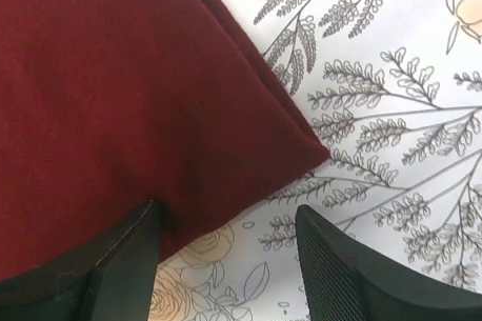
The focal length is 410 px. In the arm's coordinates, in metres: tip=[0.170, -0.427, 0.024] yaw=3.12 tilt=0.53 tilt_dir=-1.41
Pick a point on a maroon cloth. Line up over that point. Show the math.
Maroon cloth: pixel (82, 85)
Going straight down, the gripper lands at: (225, 213)
Offset right in the image ≈ -0.044 m
Offset up in the image ≈ 0.047 m
Image right, in the arm's axes = (cos(yaw), sin(yaw)) = (cos(3.12), sin(3.12)) = (-1.000, 0.022)
Image up, in the arm's axes = (-sin(yaw), cos(yaw)) = (-0.022, -1.000)
Move = offset right * image right + offset up * image up = -0.044 * (-1.000, 0.022) + 0.047 * (-0.022, -1.000) = (0.043, -0.048) m
Goal = tip + move = (0.170, -0.427) + (0.043, -0.048) = (0.213, -0.475) m
Length of the move = sqrt(0.043^2 + (-0.048)^2) = 0.064 m
Already lined up (within 0.02 m)? 0.064 >= 0.02, so no
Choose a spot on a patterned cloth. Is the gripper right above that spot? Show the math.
Patterned cloth: pixel (412, 25)
Going straight down, the gripper lands at: (225, 213)
Offset right in the image ≈ 0.057 m
Offset up in the image ≈ 0.065 m
Image right, in the arm's axes = (cos(yaw), sin(yaw)) = (cos(3.12), sin(3.12)) = (-1.000, 0.022)
Image up, in the arm's axes = (-sin(yaw), cos(yaw)) = (-0.022, -1.000)
Move = offset right * image right + offset up * image up = 0.057 * (-1.000, 0.022) + 0.065 * (-0.022, -1.000) = (-0.058, -0.064) m
Goal = tip + move = (0.170, -0.427) + (-0.058, -0.064) = (0.112, -0.491) m
Length of the move = sqrt((-0.058)^2 + (-0.064)^2) = 0.086 m
Lined up (within 0.02 m)? 0.086 >= 0.02, so no
